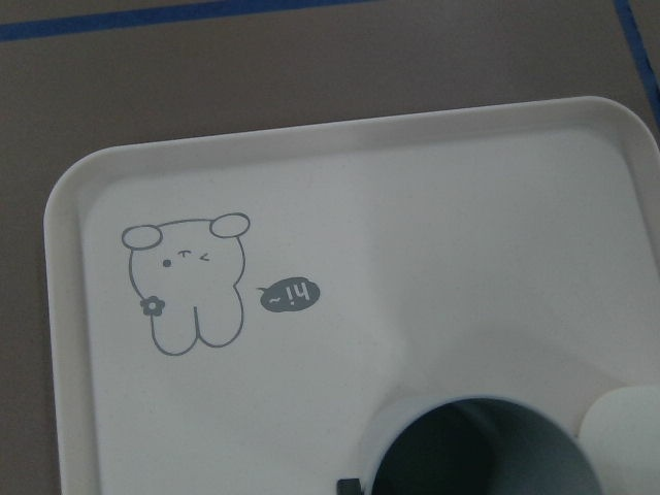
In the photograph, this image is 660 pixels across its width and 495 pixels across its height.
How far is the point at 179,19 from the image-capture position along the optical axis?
25.5cm

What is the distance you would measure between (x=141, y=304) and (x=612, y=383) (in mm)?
231

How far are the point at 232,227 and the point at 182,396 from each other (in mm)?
81

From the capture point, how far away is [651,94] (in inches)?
10.86

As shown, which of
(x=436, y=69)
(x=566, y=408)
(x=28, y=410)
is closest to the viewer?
(x=28, y=410)

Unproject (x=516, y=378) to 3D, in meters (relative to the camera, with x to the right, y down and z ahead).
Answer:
(0.090, 0.063, 0.233)

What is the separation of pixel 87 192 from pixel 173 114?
57 millimetres

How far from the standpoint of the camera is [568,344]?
0.784ft

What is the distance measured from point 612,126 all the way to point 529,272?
96mm

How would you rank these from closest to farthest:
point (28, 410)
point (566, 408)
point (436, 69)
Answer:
point (28, 410) < point (566, 408) < point (436, 69)

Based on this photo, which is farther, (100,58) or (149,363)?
(100,58)

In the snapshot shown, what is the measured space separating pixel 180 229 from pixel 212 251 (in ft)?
0.06

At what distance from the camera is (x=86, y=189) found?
0.742ft

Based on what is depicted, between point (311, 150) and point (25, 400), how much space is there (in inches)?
6.88

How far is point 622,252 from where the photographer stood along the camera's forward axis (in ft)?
0.83

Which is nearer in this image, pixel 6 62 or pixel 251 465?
pixel 251 465

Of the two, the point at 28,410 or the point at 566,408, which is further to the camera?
the point at 566,408

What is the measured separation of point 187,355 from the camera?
220 millimetres

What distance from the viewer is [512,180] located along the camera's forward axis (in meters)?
0.25

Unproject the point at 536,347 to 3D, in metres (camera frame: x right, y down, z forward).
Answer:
(0.102, 0.048, 0.237)

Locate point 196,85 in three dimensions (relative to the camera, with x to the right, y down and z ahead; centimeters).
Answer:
(-6.9, -8.6, 24.9)

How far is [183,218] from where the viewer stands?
23.2 cm

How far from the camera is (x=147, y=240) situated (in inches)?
8.97
